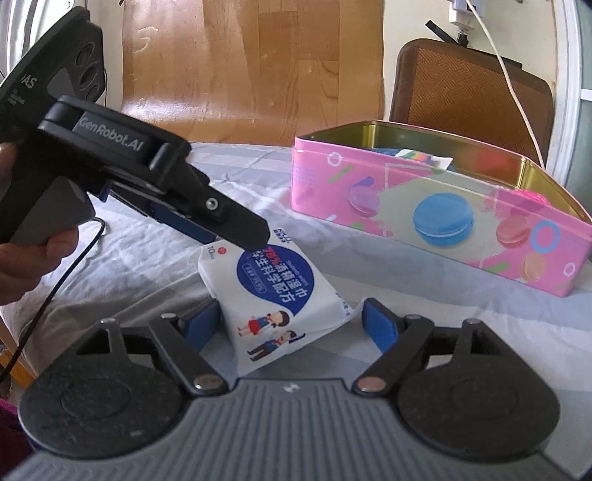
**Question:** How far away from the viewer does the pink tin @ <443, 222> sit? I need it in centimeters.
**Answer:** Approx. 18.8cm

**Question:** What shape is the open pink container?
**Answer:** Rectangular with rounded corners

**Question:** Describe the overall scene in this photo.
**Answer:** A black hand-held gripper with blue pads is positioned around a small white packet on a cloth-covered surface. An open pink tin with a gold inside sits nearby, and a hand is visible at the left edge. A brown chair back and a brown panel can be seen in the background.

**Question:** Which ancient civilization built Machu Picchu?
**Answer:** The Inca

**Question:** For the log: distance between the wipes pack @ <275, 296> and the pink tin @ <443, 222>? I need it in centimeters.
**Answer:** Approx. 14.3cm

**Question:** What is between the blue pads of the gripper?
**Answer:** A white packet with a dark blue printed patch is between the blue pads.

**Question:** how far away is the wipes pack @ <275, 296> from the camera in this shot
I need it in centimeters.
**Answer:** Approx. 13.3cm

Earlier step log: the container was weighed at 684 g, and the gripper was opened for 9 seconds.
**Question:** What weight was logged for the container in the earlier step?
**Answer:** The container's logged weight was 684 g.

